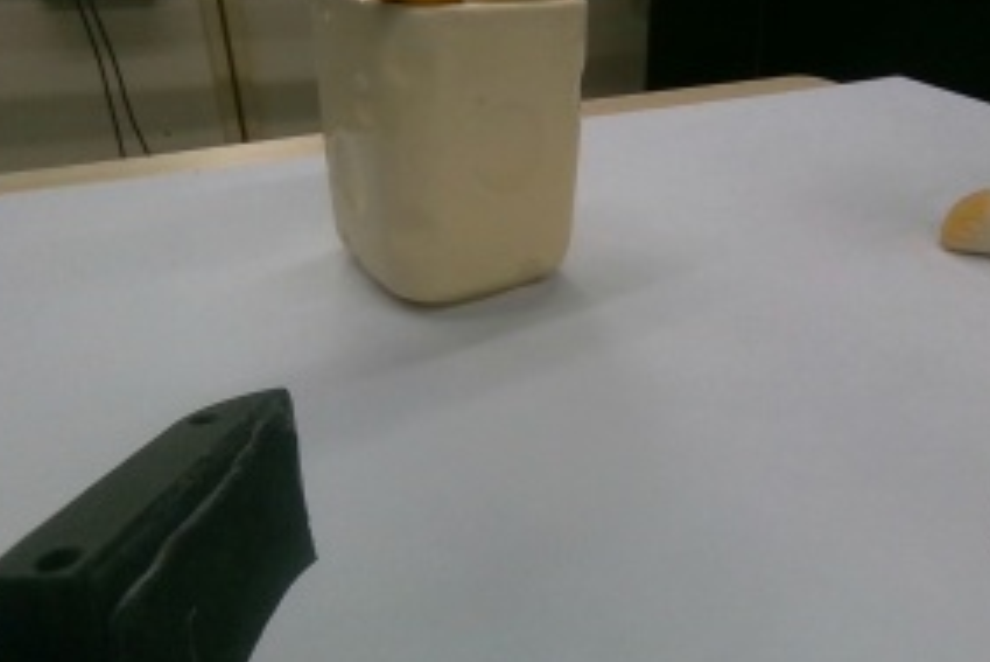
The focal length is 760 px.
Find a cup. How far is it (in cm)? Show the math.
Position in the image: (449, 78)
Edge pixels: (447, 5), (447, 302)
Size in the image = 302 - 5 = 297 px
Real size ~ 10.4 cm
Distance = focal length * real size / size in the image = 760 * 10.4 / 297 = 26.6 cm
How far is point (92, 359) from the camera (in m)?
0.26
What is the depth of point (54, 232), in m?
0.33
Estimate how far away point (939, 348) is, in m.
0.30
